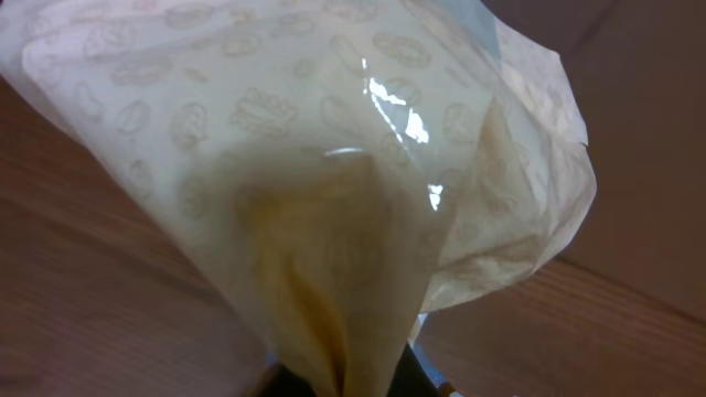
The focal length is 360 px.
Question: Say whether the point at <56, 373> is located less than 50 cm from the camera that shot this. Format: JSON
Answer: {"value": true}

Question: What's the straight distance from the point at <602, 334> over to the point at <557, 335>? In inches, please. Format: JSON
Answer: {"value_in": 1.8}

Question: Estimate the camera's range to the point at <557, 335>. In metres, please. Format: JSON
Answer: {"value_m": 0.303}

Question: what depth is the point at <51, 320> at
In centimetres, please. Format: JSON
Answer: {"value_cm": 23.6}

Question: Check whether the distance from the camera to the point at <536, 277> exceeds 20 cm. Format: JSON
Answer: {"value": true}

